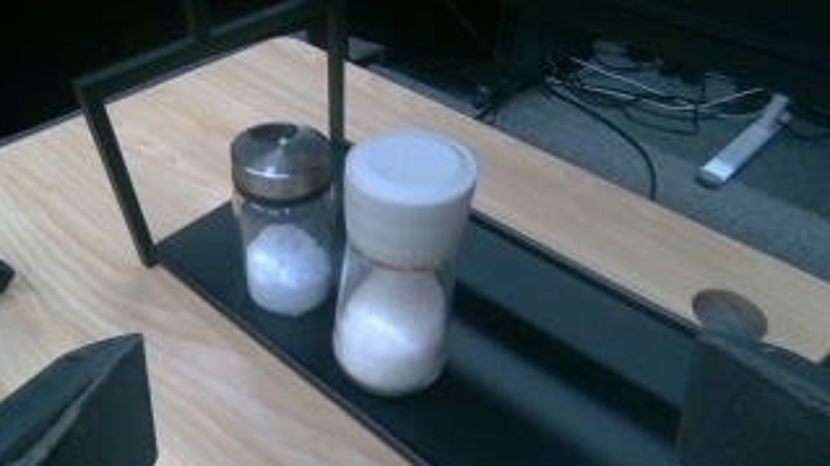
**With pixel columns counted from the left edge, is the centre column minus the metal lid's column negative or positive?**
Positive

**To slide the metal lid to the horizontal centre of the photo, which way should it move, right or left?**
Right

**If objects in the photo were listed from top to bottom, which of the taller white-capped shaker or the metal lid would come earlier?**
The metal lid

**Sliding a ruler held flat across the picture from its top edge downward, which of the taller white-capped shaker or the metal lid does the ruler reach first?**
The metal lid

